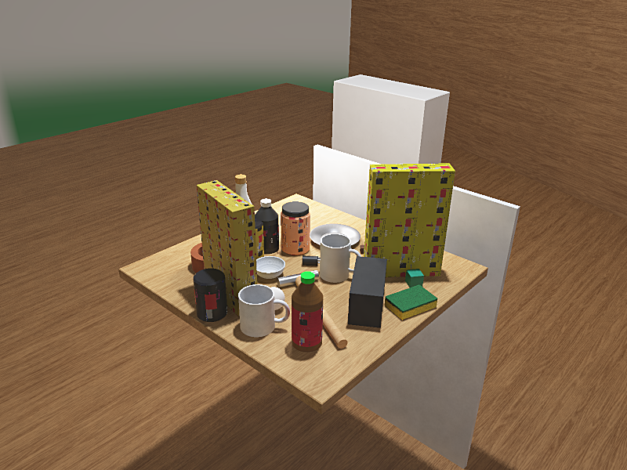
**Give the 3D distance separating the point at (240, 189) and the box at (367, 292).
A. 0.9 metres
B. 0.5 metres**
B. 0.5 metres

**Which is closer: the box at (367, 292), the jar at (295, 228)?
A. the jar
B. the box**
B. the box

**is the point at (313, 312) more distant from the lens than the bowl at (270, 266)
A. No
B. Yes**
A. No

**Checking: how far is the sponge at (411, 301) from my camera right now?
A. 1.4 metres
B. 1.0 metres**
A. 1.4 metres

**Depth of the point at (240, 189) from the viewer?
A. 1.5 metres
B. 2.7 metres**
A. 1.5 metres

**Pick the farther one: the point at (296, 320) or the point at (492, 259).
A. the point at (296, 320)
B. the point at (492, 259)**
B. the point at (492, 259)

**what is distance between the point at (492, 259) and the jar at (295, 228)
A. 0.3 metres
B. 0.4 metres
C. 0.6 metres**
C. 0.6 metres

**How far into the scene is the point at (201, 212), counting from the camera?
A. 1.4 metres
B. 2.5 metres**
A. 1.4 metres

